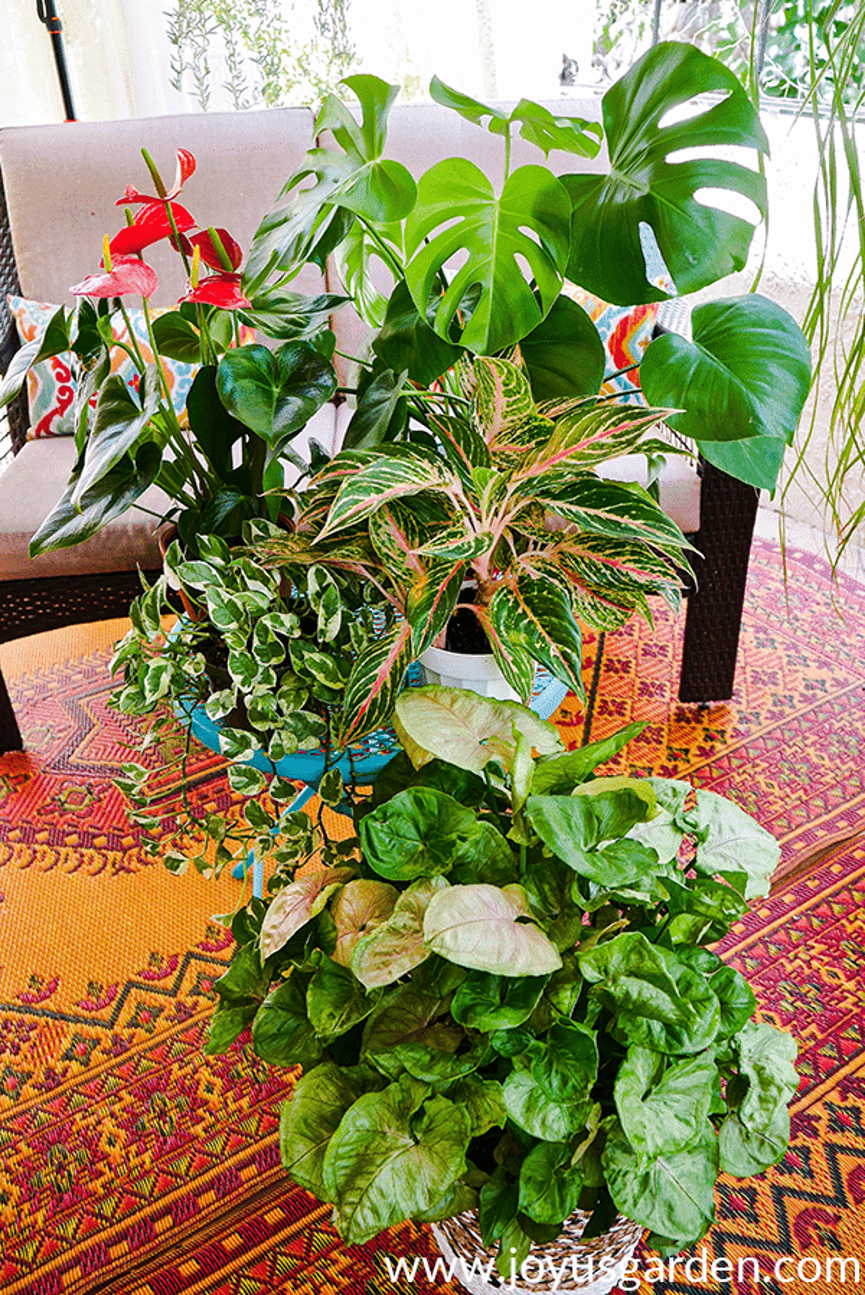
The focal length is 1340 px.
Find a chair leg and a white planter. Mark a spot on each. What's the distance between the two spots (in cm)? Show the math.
Chair leg: pixel (717, 586), depth ≈ 243.4 cm
White planter: pixel (467, 673), depth ≈ 170.5 cm
Difference in the image plane ≈ 49.4 cm
Depth difference = 243.4 − 170.5 = 72.9 cm
Straight-line distance = √(difference in the image plane² + depth difference²) = √(49.4² + 72.9²) = 88.1 cm
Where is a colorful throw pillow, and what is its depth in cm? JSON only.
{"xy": [61, 376], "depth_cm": 259.8}
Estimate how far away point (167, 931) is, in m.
2.088
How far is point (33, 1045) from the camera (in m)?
1.923
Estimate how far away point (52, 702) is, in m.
2.640
